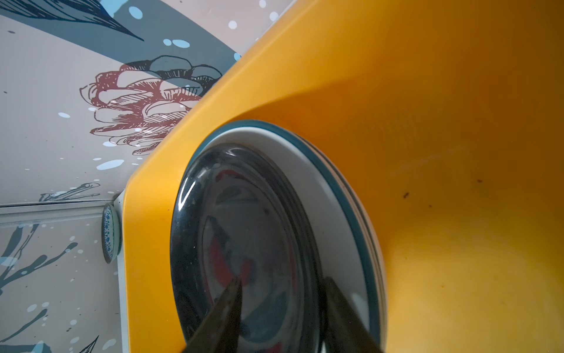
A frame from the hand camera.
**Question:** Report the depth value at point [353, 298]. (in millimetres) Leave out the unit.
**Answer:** 83

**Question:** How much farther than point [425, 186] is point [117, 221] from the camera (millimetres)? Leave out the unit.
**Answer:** 409

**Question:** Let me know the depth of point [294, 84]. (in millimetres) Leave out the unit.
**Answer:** 114

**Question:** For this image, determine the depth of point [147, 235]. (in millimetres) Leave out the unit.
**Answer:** 252

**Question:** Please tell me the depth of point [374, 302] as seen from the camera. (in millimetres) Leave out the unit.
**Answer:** 78

